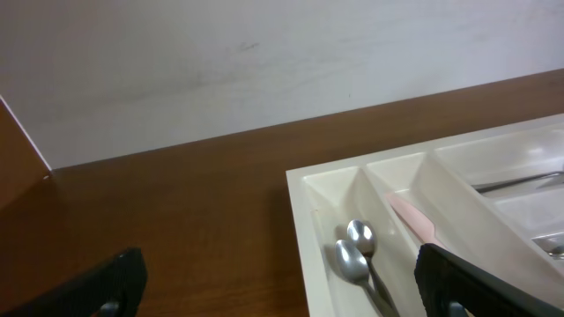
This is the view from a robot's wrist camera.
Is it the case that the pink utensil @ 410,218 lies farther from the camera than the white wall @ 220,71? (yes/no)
no
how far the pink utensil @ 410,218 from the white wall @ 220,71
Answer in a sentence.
The distance from the pink utensil @ 410,218 to the white wall @ 220,71 is 43.3 cm.
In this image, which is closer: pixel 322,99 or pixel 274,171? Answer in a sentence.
In the comparison between pixel 322,99 and pixel 274,171, the closer to the camera is pixel 274,171.
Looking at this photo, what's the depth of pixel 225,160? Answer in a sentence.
The distance between the camera and pixel 225,160 comes out to 52.8 cm.
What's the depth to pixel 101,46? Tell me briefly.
The camera is separated from pixel 101,46 by 53.3 cm.
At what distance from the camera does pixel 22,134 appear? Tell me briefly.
Along the camera's viewing axis, pixel 22,134 is 59.5 cm out.
